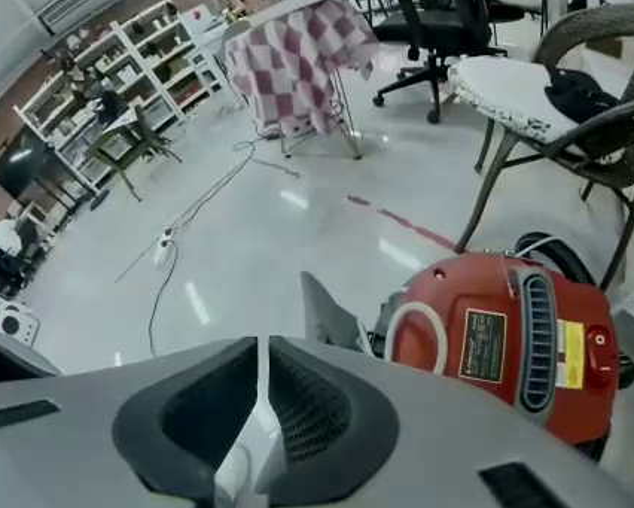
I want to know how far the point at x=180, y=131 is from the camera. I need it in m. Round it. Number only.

2.37

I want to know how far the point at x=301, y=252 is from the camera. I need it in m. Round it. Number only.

0.82

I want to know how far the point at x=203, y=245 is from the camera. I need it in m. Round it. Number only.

0.99

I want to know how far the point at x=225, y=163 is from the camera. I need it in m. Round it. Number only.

1.39

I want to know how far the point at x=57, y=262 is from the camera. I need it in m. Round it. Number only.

1.66

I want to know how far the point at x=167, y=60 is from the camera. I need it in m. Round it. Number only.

2.30

